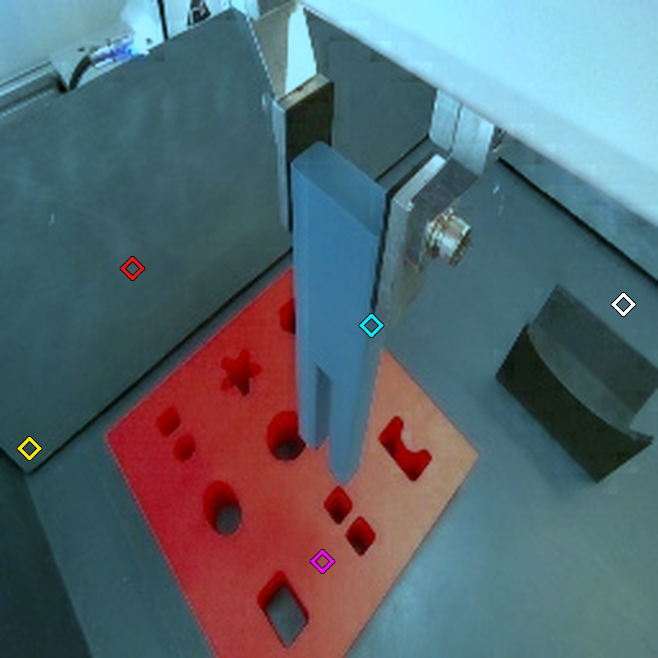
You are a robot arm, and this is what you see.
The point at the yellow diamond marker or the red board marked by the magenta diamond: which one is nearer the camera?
the red board marked by the magenta diamond
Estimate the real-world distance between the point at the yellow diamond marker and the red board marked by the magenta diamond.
0.283m
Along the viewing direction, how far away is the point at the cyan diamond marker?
0.149m
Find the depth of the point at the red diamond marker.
0.405m
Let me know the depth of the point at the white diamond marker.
0.475m
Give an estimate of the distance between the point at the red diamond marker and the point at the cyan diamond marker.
0.334m
